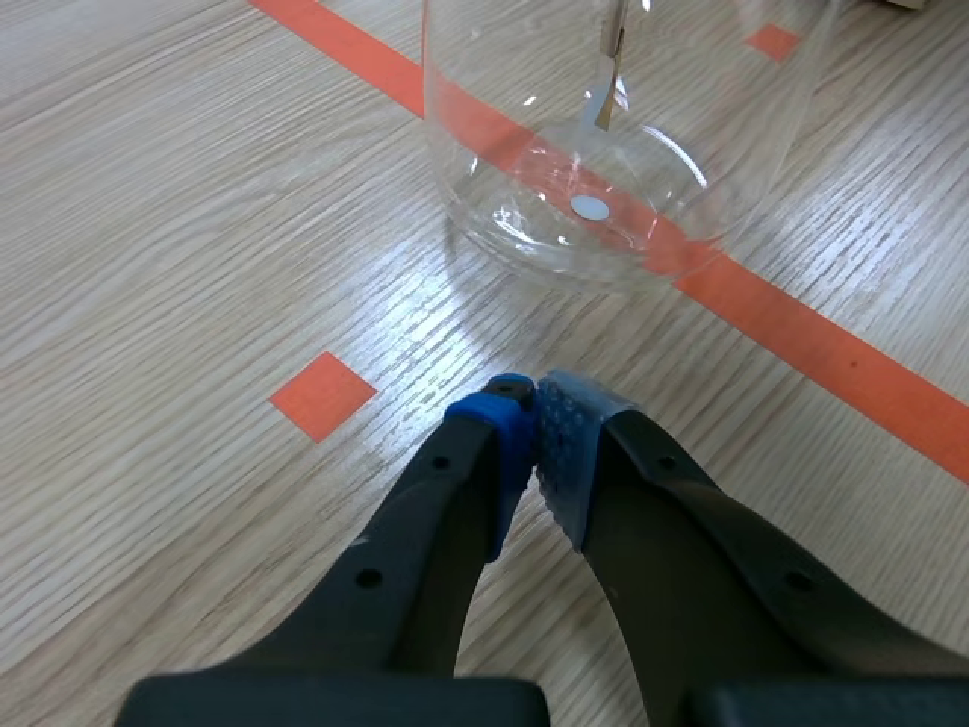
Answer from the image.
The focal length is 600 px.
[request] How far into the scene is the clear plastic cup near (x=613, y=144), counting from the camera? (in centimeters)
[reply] By my estimate, the clear plastic cup near (x=613, y=144) is 19.4 centimetres from the camera.
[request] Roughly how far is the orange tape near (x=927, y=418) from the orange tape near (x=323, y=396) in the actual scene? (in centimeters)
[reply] The orange tape near (x=927, y=418) and the orange tape near (x=323, y=396) are 14.8 centimetres apart.
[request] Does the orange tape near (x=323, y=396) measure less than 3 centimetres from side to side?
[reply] Yes.
